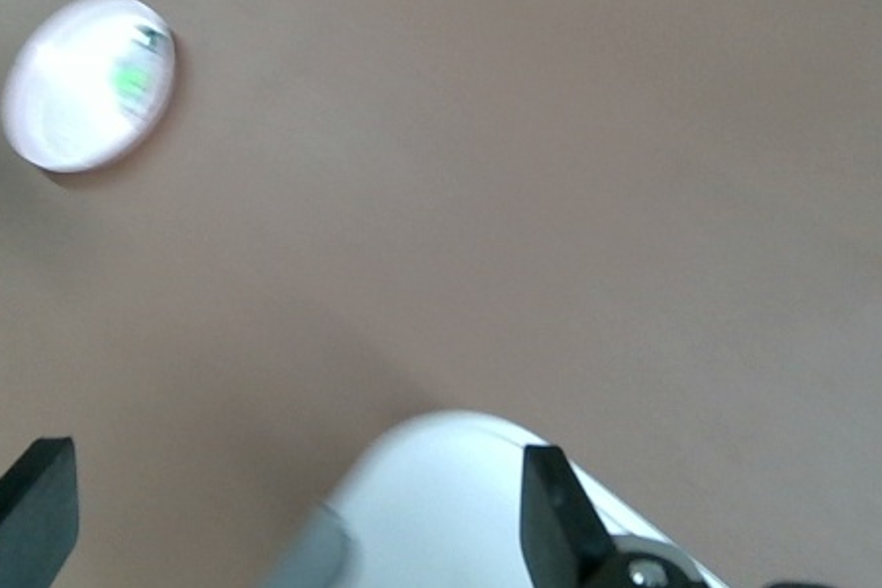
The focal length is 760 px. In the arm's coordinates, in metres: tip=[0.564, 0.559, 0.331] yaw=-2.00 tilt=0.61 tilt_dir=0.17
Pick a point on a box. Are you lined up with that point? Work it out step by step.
Box: pixel (457, 536)
Where the gripper would land if lowered straight down: (492, 469)
Error right in the picture ≈ -0.013 m
Error up in the picture ≈ -0.026 m
Picture right, in the arm's axes = (cos(yaw), sin(yaw)) = (cos(-2.00), sin(-2.00)) = (-0.416, -0.909)
Picture up, in the arm's axes = (-sin(yaw), cos(yaw)) = (0.909, -0.416)
Move = error right · picture right + error up · picture up = -0.013 · (-0.416, -0.909) + (-0.026) · (0.909, -0.416) = (-0.018, 0.023) m
Goal = tip + move = (0.564, 0.559) + (-0.018, 0.023) = (0.546, 0.582) m
Length of the move = √((-0.018)² + 0.023²) = 0.029 m
Lined up (within 0.02 m)? 0.029 ≥ 0.02, so no
